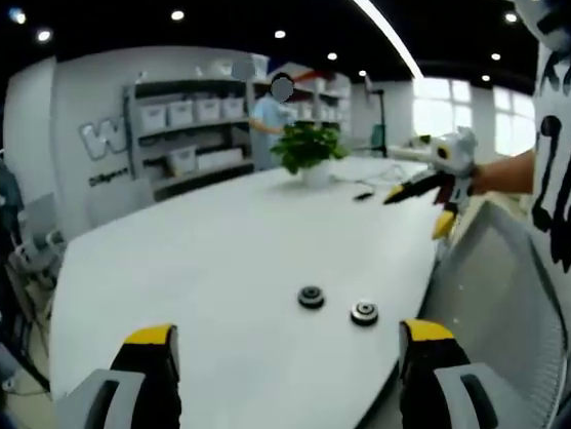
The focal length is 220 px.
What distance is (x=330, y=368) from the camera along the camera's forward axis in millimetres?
221

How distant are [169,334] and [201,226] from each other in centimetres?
65.5

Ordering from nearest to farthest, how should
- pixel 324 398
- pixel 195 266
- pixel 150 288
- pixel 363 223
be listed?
pixel 324 398
pixel 150 288
pixel 195 266
pixel 363 223

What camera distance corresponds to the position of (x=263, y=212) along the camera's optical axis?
2.493 feet

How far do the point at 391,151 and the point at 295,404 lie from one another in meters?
3.49

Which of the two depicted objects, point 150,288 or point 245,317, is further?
point 150,288

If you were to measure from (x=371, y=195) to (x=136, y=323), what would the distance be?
0.88m

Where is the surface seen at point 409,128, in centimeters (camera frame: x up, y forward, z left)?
(199.2, 414.1, -282.4)

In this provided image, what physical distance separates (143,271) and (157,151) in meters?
2.48

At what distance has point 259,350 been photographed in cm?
25.7

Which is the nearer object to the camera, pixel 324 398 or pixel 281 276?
pixel 324 398

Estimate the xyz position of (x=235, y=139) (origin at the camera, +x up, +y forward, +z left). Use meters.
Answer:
(1.129, 3.065, 0.746)

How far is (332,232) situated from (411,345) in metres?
0.51

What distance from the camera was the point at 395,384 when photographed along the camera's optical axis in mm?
191

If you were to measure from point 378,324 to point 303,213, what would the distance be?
0.48m

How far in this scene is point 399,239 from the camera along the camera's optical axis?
1.656 feet

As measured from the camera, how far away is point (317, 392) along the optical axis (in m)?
0.19

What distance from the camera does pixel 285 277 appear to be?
1.354ft

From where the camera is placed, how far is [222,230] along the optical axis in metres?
0.65

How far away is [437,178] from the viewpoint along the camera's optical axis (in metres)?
0.34

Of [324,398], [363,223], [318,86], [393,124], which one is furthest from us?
[393,124]

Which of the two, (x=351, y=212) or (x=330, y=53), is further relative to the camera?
(x=330, y=53)

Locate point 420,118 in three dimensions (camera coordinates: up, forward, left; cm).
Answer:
(220.7, 390.1, -304.2)
